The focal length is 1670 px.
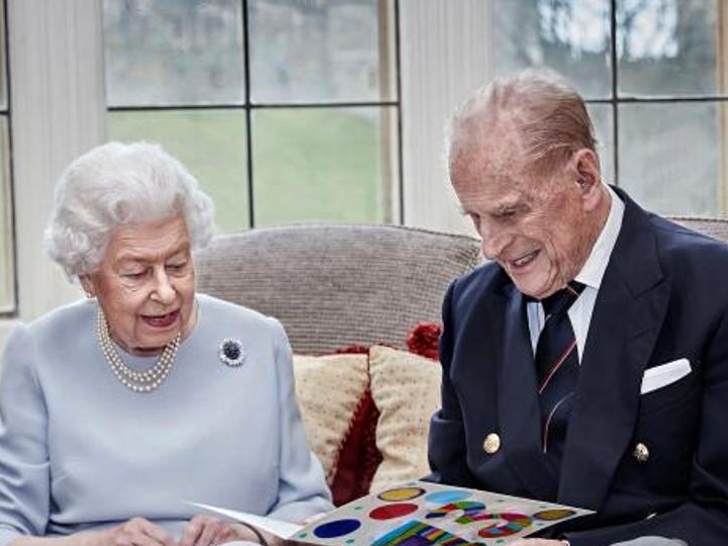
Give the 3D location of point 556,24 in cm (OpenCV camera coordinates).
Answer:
(45, -58, 389)

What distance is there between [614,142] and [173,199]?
1.68m

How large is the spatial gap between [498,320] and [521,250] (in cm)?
16

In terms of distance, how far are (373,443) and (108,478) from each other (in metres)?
0.60

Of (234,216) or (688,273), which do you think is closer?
(688,273)

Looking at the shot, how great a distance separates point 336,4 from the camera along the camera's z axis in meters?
3.83

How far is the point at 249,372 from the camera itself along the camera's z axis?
255 cm

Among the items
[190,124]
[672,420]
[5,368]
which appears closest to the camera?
[672,420]

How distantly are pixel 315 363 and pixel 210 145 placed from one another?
99 cm

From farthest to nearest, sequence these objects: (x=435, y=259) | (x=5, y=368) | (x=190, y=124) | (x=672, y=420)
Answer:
(x=190, y=124) → (x=435, y=259) → (x=5, y=368) → (x=672, y=420)

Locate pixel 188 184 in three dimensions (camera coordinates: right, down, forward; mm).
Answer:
(-266, -134, 2529)

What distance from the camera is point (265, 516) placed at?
2.49m

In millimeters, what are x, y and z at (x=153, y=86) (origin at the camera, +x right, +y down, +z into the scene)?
(-477, -422, 3765)

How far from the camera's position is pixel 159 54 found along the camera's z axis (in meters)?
3.76

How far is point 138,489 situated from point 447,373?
492 millimetres

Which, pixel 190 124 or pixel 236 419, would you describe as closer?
pixel 236 419

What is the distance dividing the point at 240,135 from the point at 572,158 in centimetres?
168

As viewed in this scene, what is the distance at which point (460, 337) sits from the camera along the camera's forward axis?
237 centimetres

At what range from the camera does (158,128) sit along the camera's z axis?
3770 millimetres

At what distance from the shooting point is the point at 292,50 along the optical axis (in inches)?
150

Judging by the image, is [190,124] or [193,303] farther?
[190,124]

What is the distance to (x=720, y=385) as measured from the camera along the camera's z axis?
2107 mm

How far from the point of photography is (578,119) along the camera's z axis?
224 cm
